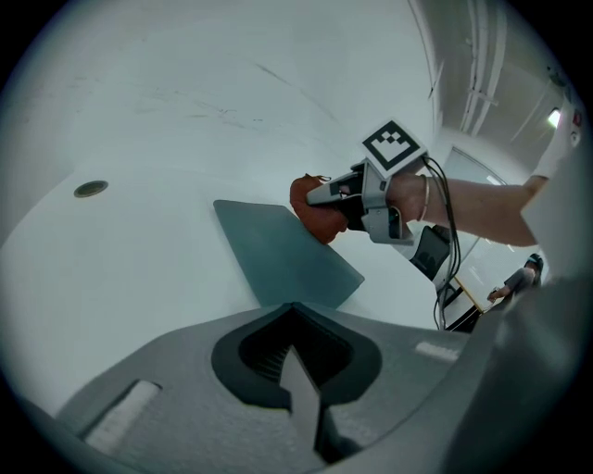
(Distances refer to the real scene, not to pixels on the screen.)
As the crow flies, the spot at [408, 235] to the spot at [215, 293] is 24.1 centimeters.
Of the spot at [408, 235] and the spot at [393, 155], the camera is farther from the spot at [408, 235].
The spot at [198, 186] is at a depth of 23.8 centimeters.
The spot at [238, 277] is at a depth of 13.3 centimeters.
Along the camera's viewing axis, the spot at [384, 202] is 15.2 centimeters out.
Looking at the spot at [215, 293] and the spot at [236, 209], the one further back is the spot at [236, 209].
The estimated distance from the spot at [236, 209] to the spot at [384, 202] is 20.9 centimeters.
